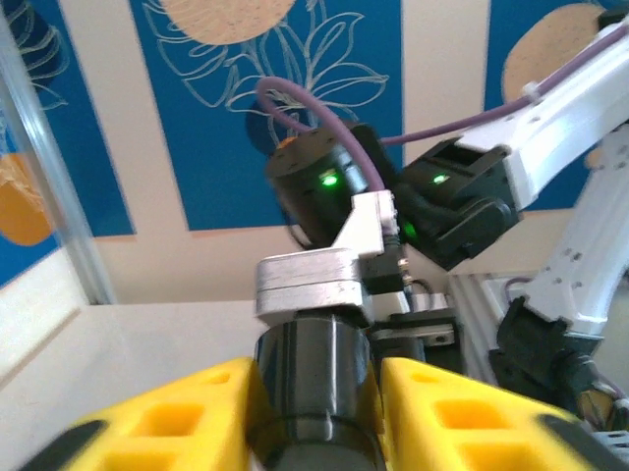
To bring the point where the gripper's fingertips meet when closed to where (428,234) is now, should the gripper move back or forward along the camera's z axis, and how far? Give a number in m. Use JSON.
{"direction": "forward", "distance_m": 0.152}

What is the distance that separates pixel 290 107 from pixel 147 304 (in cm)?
47.3

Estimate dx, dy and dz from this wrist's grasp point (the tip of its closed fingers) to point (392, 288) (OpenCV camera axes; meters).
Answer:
(0.030, -0.013, 0.065)

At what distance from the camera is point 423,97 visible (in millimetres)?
611

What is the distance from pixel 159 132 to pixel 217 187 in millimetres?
137

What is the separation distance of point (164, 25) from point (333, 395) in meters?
0.68

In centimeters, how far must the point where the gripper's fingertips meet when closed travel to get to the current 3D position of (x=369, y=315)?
6.3

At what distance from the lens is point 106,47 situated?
24.60 inches

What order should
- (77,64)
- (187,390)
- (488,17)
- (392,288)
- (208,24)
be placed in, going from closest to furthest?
(187,390) → (392,288) → (488,17) → (208,24) → (77,64)

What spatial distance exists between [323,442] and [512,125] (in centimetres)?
27.5

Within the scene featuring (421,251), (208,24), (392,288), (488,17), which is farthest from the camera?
(208,24)

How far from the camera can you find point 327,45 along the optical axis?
0.59 m

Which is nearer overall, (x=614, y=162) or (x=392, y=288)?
(x=392, y=288)

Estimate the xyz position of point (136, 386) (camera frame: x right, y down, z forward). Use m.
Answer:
(-0.268, 0.227, 0.574)

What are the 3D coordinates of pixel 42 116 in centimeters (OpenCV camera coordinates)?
(-48.4, -21.1, 68.0)

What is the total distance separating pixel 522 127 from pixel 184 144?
568mm

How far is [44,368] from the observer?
2.048ft

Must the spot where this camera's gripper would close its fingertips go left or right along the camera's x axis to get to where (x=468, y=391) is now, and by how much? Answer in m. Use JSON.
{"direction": "right", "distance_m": 0.027}

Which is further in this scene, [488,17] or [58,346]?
[58,346]

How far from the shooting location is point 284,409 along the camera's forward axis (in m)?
0.07

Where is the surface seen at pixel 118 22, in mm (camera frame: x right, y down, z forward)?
(-312, -338, 606)

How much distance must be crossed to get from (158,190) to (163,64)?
225 millimetres

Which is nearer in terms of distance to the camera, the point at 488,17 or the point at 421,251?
the point at 421,251

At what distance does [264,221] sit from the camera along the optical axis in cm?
73.4

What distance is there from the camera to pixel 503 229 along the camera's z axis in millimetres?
253

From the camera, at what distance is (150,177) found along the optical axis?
0.72 meters

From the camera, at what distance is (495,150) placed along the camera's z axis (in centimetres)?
26.0
